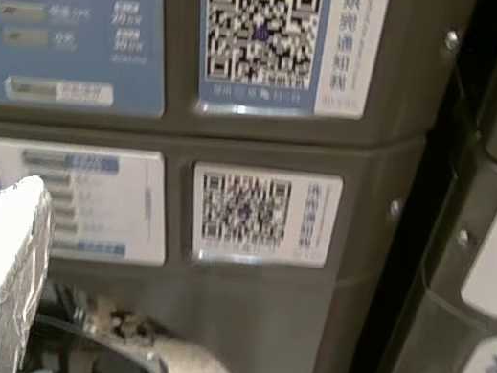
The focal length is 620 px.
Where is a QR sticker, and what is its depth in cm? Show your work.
Pixel: (263, 11)
Endpoints: (207, 28), (317, 37)
Apparent size = sqrt((317 - 207)^2 + (37 - 28)^2) = 110 px
True size ≈ 6.1 cm
Distance from the camera = focal length * true size / apparent size = 620 * 6.1 / 110 = 34.4 cm
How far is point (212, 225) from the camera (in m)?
0.450
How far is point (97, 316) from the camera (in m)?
0.543
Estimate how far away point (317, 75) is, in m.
0.362
